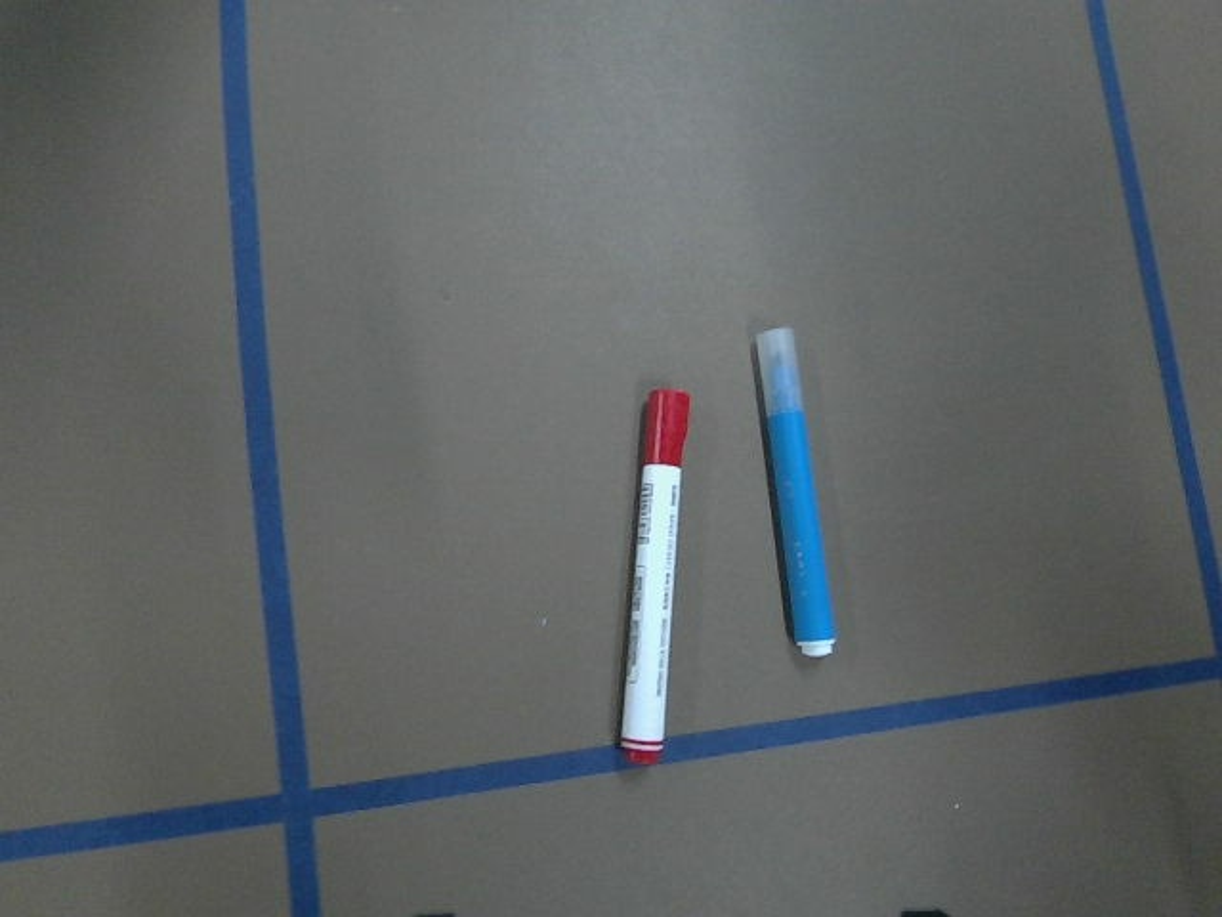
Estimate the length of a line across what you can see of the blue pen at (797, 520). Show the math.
Physical size ~ 13.3 cm
Edges: (771, 329), (817, 656)
Size in the image = sqrt((817 - 771)**2 + (656 - 329)**2) = 330 px
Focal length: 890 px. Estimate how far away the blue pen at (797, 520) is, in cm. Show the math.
Distance from the camera = focal length * physical size / size in the image = 890 * 13.3 / 330 = 35.9 cm
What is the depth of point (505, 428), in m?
0.350
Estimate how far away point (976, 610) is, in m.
0.373
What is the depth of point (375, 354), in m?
0.346
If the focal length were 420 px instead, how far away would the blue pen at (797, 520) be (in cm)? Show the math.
Distance from the camera = focal length * physical size / size in the image = 420 * 13.3 / 330 = 16.9 cm
